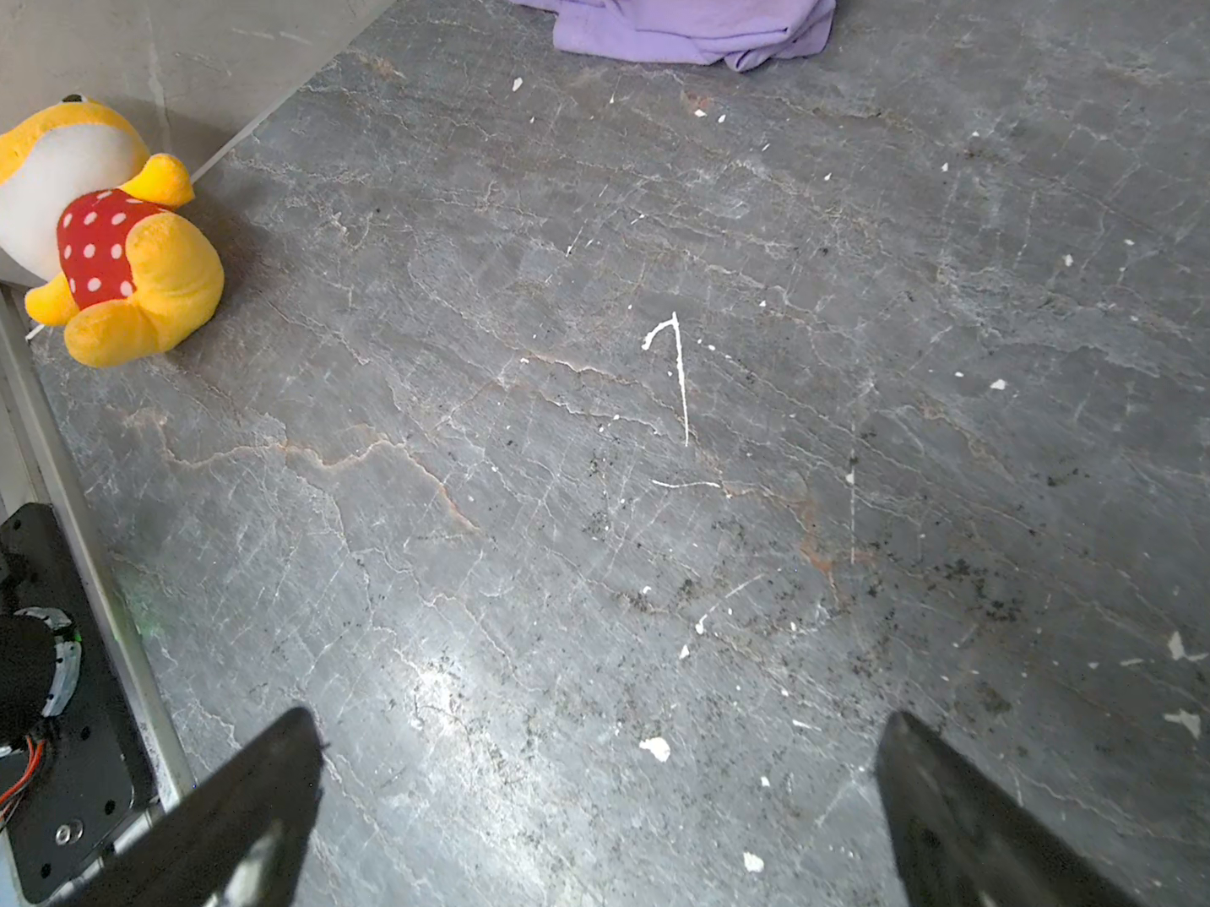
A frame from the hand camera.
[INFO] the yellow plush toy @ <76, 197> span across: 12cm
